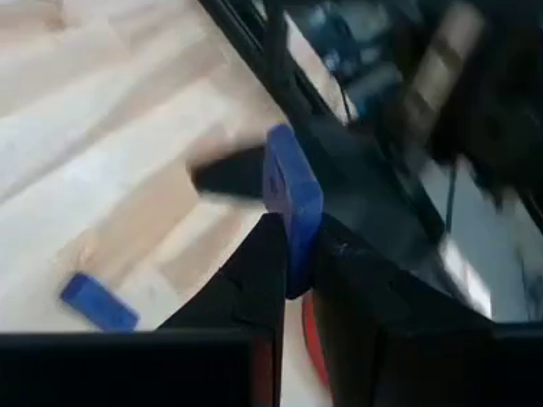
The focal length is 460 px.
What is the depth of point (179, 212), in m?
0.363
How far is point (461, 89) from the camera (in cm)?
15.5
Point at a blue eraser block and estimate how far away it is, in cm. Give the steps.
Pixel: (86, 295)
Endpoints: (89, 320), (110, 293)
Size in pixels = √((110 − 89)² + (320 − 293)²) = 34 px
True size ≈ 2.0 cm
Distance = focal length × true size / size in pixels = 460 × 2.0 / 34 = 27.1 cm
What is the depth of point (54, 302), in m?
0.265
